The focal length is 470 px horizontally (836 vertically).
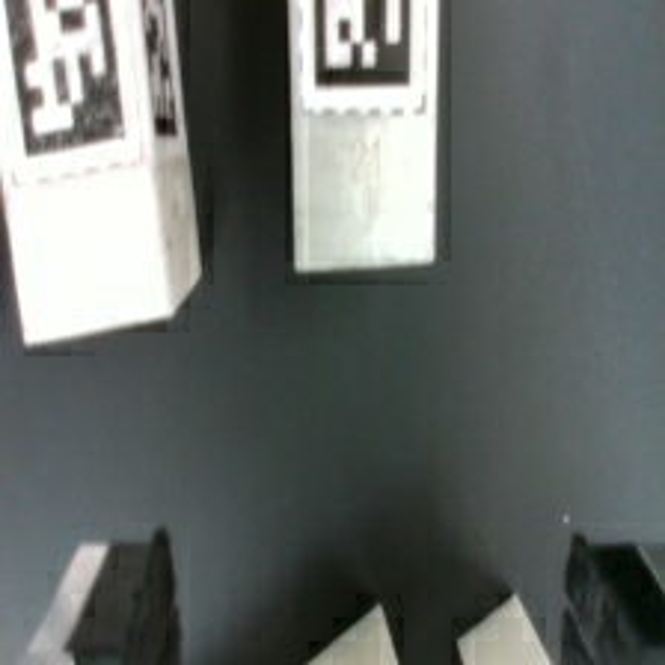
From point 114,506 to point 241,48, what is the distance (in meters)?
0.08

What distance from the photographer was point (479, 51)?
0.416 feet

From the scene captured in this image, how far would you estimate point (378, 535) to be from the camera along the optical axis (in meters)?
0.14

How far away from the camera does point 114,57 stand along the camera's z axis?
0.09m

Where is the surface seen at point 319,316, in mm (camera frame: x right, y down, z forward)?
(-5, -2, 131)

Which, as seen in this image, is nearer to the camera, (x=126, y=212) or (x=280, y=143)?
(x=126, y=212)

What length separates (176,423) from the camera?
5.16 inches

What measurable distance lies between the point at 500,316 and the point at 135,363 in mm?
103

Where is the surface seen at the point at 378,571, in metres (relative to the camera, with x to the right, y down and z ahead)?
(0.013, 0.042, 0.142)

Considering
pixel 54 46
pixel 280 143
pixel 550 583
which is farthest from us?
pixel 550 583

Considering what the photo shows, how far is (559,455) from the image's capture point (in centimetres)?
14.3

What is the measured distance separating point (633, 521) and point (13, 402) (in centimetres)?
18.3

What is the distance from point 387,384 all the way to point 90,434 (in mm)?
83

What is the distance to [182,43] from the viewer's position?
4.70 inches

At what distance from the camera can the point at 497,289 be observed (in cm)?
13.5

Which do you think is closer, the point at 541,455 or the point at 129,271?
the point at 129,271

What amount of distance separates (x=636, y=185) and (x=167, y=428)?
139 millimetres

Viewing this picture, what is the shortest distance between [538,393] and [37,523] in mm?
145

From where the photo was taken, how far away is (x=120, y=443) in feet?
0.43

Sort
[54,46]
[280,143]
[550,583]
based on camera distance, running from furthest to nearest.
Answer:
[550,583] > [280,143] > [54,46]

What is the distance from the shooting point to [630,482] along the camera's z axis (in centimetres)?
14.6

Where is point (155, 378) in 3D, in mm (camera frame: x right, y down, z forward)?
(-50, 8, 129)
